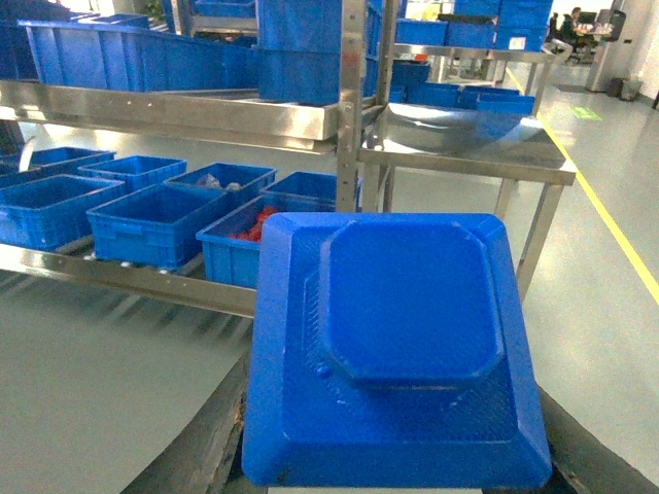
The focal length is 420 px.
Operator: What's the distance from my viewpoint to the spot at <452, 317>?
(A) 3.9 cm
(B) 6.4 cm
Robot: (B)
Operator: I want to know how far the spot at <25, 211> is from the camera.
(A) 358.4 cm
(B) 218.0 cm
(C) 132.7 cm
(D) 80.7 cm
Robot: (C)
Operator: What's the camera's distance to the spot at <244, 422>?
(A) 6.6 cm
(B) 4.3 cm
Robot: (A)
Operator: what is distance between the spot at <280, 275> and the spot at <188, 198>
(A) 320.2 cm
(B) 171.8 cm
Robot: (B)
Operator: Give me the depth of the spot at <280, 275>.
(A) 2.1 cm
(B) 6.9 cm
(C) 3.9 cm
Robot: (B)
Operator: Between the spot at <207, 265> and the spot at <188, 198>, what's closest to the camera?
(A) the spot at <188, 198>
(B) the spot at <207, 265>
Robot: (B)
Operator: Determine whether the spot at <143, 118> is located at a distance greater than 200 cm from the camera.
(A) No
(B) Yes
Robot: (A)
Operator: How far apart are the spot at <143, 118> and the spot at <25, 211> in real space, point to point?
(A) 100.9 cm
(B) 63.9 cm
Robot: (B)
